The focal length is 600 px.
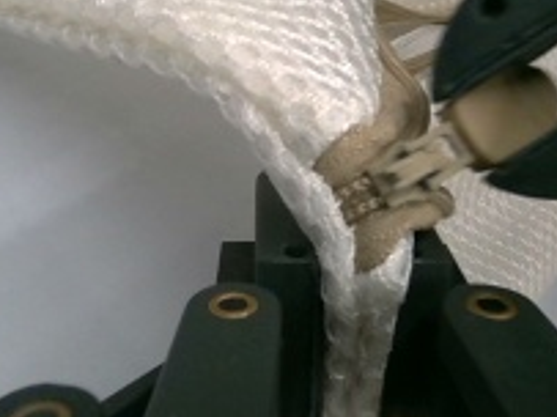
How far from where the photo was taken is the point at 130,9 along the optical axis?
7.2 cm

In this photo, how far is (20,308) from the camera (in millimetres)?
99

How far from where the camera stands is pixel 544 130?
0.228ft

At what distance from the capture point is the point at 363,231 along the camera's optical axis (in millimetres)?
69

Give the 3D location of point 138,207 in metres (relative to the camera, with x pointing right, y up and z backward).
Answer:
(-0.028, 0.000, -0.117)

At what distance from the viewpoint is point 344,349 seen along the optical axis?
75 mm

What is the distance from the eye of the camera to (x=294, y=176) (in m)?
0.070

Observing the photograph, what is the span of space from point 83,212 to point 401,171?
0.219 feet

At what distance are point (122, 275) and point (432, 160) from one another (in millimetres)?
65

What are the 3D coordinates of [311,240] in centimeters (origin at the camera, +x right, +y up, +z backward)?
(0.4, -0.4, -7.2)

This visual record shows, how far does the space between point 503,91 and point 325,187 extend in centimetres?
2.4

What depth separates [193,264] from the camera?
4.62 inches

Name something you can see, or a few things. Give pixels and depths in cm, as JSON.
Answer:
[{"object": "zipper slider", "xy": [390, 179], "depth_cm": 6.8}]

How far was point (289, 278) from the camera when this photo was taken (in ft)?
0.236

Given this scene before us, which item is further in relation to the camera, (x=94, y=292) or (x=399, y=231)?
(x=94, y=292)

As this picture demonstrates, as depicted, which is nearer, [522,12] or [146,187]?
[522,12]

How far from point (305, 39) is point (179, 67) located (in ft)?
0.053

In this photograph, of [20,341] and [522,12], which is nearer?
[522,12]
